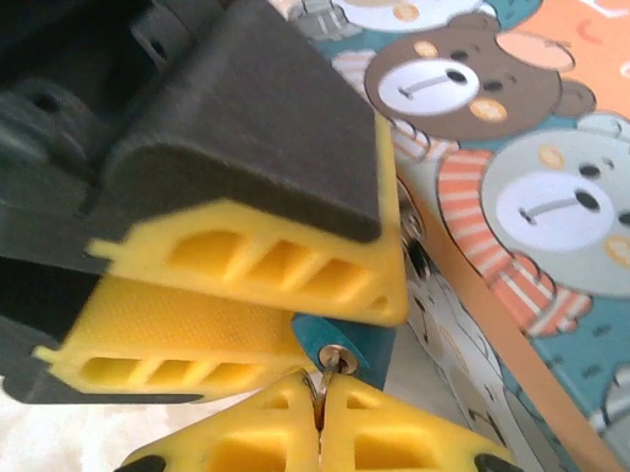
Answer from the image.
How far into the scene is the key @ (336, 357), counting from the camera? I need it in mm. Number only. 96
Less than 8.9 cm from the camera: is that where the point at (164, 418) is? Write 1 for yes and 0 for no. 0
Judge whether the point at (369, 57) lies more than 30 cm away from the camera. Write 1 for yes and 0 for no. 0
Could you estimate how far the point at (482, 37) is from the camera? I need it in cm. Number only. 13.1
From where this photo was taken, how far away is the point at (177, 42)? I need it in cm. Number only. 7.1
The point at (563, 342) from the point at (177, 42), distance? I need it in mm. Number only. 79
